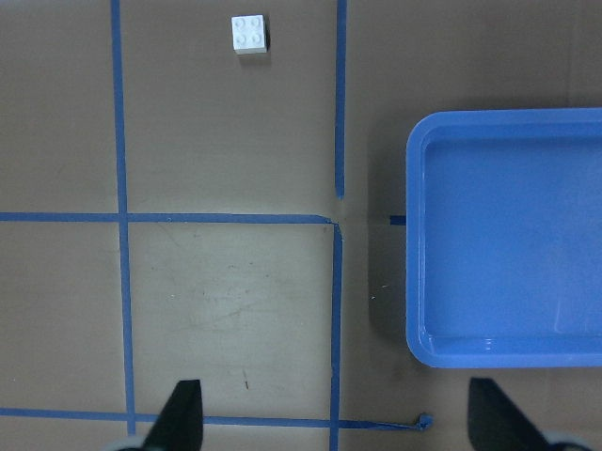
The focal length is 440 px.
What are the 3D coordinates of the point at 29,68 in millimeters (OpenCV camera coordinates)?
(-298, -173, 472)

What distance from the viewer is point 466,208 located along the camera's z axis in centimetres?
46.8

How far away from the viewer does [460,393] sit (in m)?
0.496

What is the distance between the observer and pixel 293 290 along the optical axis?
490mm

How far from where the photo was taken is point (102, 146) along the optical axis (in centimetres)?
47.9

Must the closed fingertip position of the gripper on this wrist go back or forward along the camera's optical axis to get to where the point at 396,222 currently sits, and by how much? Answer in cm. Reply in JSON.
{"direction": "forward", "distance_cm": 31.5}

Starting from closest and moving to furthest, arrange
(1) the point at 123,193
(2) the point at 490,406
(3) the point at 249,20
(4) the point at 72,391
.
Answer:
(2) the point at 490,406
(3) the point at 249,20
(1) the point at 123,193
(4) the point at 72,391

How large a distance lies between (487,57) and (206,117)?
30.1cm

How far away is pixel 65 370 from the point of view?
513 mm

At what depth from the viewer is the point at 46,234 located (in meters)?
0.494

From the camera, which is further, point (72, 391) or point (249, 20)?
point (72, 391)

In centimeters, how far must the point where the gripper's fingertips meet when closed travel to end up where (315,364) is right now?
35.3

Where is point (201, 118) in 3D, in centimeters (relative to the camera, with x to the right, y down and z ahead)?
(-11.0, -11.7, 47.1)

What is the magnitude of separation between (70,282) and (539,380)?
0.544 meters

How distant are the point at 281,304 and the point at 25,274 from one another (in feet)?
0.974

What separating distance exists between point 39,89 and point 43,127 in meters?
0.040

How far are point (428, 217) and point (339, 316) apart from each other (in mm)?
147

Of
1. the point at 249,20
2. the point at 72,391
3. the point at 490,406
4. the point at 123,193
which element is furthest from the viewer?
the point at 72,391

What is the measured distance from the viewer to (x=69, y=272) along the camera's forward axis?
1.635 ft

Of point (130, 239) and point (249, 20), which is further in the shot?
point (130, 239)

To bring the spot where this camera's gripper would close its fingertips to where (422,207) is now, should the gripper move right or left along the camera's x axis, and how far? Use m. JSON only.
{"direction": "right", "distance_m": 0.116}

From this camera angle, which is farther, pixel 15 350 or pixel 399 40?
pixel 15 350

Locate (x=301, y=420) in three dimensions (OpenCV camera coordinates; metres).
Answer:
(-0.002, 0.225, 0.508)

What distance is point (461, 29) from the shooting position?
1.472ft

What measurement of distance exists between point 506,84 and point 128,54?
0.400m

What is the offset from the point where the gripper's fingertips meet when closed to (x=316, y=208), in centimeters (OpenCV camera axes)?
(0.2, -7.9, 31.7)

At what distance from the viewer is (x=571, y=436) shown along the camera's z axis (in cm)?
49.6
